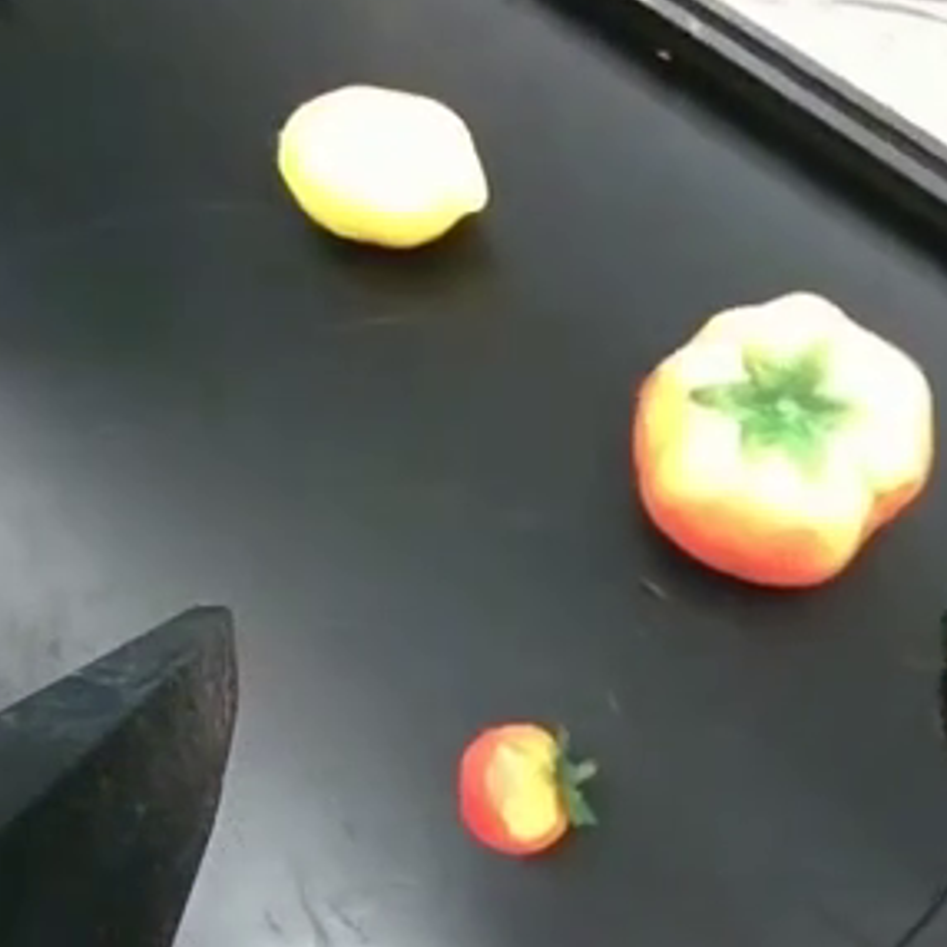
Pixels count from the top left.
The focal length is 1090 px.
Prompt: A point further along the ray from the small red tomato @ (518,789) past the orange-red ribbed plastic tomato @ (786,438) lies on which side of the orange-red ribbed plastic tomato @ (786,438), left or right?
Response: right

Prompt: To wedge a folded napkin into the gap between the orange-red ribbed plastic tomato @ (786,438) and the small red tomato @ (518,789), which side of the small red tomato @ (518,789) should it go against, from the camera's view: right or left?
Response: right

